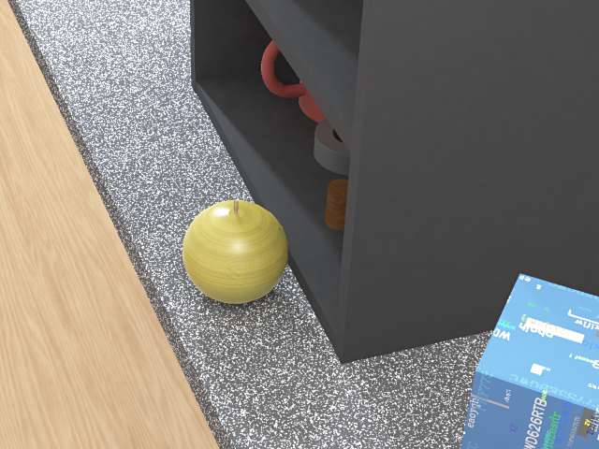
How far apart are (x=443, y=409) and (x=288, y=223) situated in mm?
190

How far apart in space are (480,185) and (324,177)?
0.692 ft

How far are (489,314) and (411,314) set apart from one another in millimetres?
59

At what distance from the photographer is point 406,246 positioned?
675 mm

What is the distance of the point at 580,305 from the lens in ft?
1.576

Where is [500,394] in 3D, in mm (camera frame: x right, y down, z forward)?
(79, 67, 449)

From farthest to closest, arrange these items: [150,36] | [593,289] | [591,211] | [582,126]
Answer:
[150,36] → [593,289] → [591,211] → [582,126]

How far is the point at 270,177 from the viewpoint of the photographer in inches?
33.66

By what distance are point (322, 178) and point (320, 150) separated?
0.89 inches

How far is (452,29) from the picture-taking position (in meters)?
0.592

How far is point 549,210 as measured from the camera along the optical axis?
0.699 m

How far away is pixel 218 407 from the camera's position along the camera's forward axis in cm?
68.4

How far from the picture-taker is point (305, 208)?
82.6 cm

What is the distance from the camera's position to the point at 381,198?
0.646 m

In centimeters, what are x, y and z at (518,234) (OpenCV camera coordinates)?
(13.5, 0.6, 70.2)

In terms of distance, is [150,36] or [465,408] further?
[150,36]

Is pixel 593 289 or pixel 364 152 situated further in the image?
pixel 593 289
